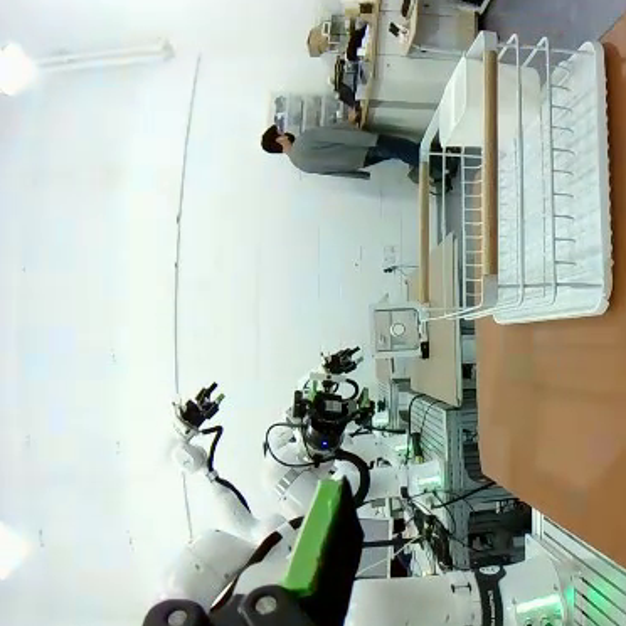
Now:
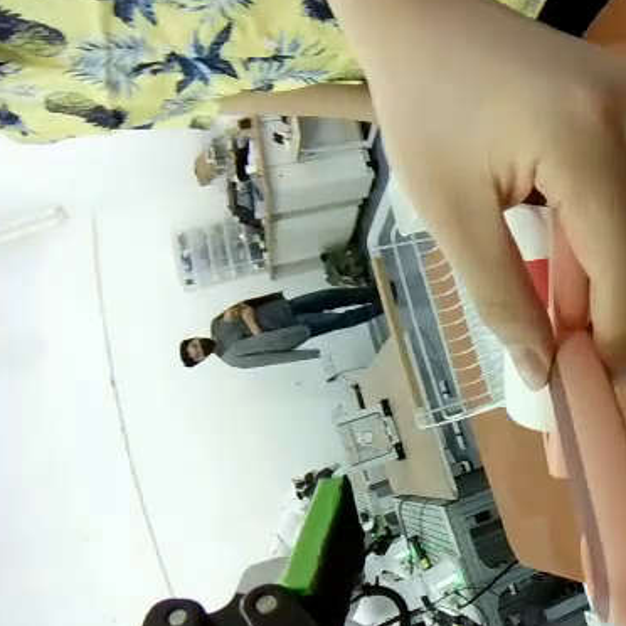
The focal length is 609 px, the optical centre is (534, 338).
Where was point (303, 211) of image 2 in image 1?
[400, 103]
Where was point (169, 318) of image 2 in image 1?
[247, 173]
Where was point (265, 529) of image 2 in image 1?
[285, 392]
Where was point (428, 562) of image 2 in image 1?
[421, 460]
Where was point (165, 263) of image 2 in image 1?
[258, 119]
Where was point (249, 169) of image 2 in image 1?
[360, 51]
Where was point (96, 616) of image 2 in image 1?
[102, 434]
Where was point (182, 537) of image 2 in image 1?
[204, 380]
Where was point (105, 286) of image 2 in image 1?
[194, 129]
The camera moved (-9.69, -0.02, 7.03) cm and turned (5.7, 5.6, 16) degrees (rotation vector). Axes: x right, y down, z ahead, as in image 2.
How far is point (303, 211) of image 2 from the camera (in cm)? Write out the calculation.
Same point in image 1: (400, 103)
Lens distortion: too large to triangulate
Estimated depth ≈ 484.8 cm
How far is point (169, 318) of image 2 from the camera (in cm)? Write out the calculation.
Same point in image 1: (247, 173)
Lens distortion: too large to triangulate
Estimated depth ≈ 452.8 cm
